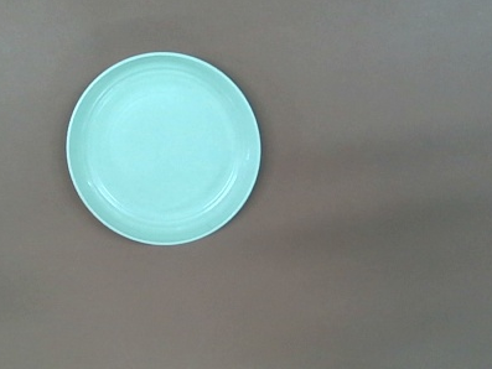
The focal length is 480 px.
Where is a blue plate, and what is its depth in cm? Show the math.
Pixel: (162, 147)
Edge pixels: (67, 148), (259, 148)
Size in the image = 259 - 67 = 192 px
Real size ≈ 19.7 cm
Depth = focal length * real size / size in the image = 480 * 19.7 / 192 = 49.2 cm
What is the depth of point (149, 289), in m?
0.558
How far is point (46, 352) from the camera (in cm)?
57.8
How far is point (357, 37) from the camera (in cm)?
48.9
